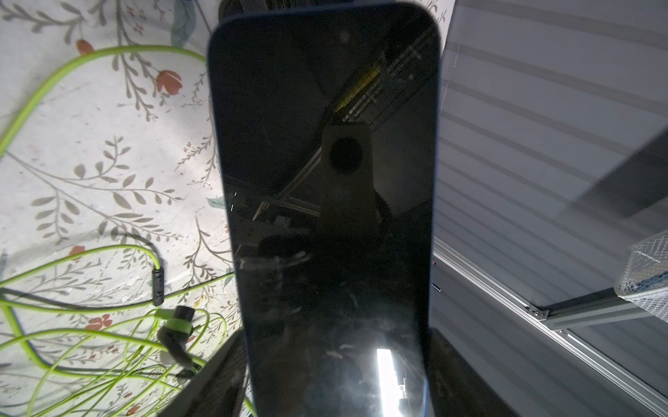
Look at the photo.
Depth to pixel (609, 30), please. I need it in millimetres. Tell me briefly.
In camera coordinates, pixel (609, 30) has a depth of 257 millimetres.

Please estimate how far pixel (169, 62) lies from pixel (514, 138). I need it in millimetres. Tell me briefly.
The segment joining pixel (169, 62) and pixel (514, 138) has a length of 485 millimetres.

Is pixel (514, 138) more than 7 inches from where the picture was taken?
yes

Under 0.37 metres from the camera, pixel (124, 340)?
yes

